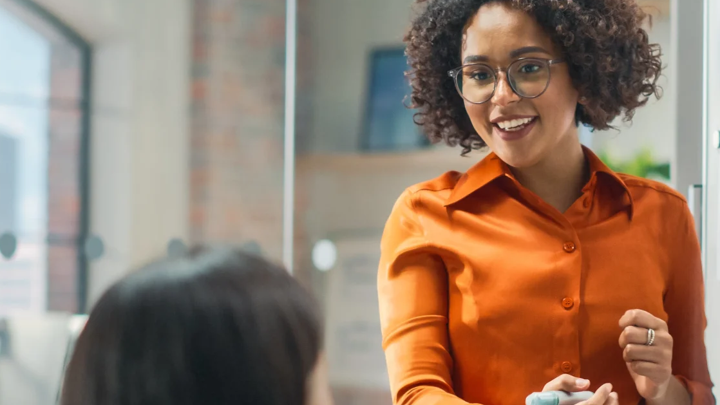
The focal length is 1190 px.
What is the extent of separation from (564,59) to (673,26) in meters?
0.49

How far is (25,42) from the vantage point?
16.3ft

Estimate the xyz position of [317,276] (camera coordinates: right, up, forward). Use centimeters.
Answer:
(-18, -32, 510)

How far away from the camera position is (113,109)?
5058mm

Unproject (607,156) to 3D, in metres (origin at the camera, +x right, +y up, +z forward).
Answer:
(0.99, 0.18, 4.70)

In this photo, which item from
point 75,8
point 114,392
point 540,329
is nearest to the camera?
point 114,392

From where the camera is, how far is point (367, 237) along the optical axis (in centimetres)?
513

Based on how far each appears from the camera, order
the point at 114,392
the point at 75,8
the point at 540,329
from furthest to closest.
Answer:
the point at 75,8 → the point at 540,329 → the point at 114,392

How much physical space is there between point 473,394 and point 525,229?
0.77 feet

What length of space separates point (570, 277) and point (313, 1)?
12.7ft

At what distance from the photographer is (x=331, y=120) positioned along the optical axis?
5.26m

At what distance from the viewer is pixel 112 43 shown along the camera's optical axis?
510 cm

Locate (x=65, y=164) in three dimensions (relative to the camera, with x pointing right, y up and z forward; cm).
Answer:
(-119, 15, 497)

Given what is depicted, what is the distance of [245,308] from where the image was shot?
0.79 m

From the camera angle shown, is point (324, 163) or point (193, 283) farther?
point (324, 163)

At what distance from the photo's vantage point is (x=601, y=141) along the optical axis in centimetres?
489

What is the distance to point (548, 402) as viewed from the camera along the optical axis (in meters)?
1.37

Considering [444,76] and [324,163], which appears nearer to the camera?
[444,76]

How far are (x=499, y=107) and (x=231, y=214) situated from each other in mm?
3531

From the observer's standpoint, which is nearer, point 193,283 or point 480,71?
point 193,283

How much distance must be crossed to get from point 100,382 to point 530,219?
919 mm

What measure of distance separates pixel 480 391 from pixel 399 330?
137 mm

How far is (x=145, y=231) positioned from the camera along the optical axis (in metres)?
5.09
